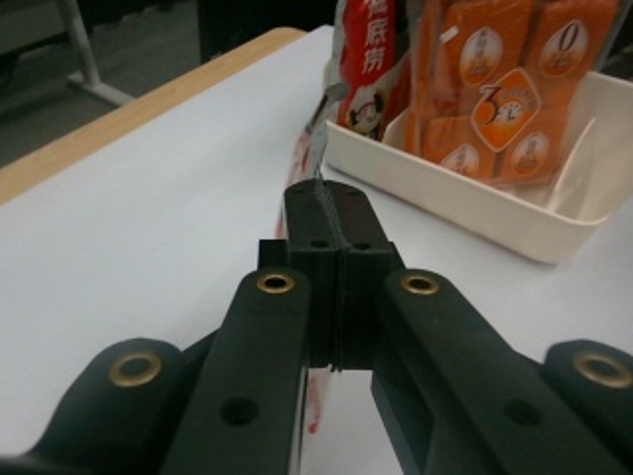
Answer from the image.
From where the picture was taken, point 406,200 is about 37.0 centimetres away.
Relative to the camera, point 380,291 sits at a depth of 8.2 centimetres.
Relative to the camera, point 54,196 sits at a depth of 34.5 centimetres.
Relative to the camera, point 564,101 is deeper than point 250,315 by 26.7 centimetres.
